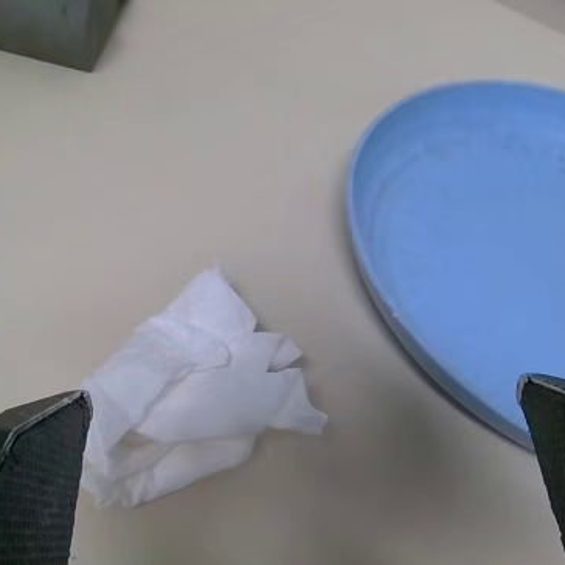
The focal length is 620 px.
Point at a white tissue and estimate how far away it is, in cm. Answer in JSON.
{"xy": [185, 396], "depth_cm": 16.9}
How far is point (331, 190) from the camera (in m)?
0.25
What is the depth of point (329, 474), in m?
0.17
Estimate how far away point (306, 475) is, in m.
0.17
